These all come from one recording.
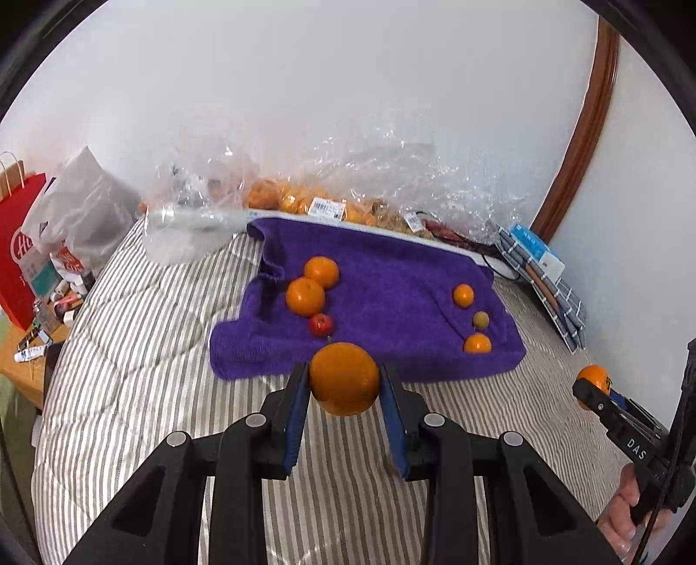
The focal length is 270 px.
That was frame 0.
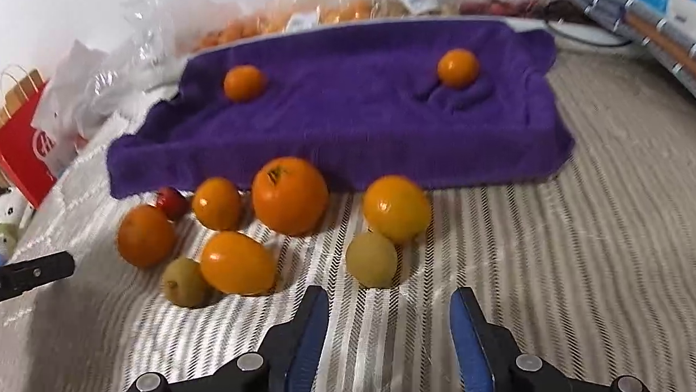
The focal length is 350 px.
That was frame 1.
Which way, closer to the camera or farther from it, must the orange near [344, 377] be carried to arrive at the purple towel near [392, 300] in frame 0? Farther
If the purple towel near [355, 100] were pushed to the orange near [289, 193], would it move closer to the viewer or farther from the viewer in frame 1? Closer
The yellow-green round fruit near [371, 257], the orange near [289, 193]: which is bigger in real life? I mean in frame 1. The orange
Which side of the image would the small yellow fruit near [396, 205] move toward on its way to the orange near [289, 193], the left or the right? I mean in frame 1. Left
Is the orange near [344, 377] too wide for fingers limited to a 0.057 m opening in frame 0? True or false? False
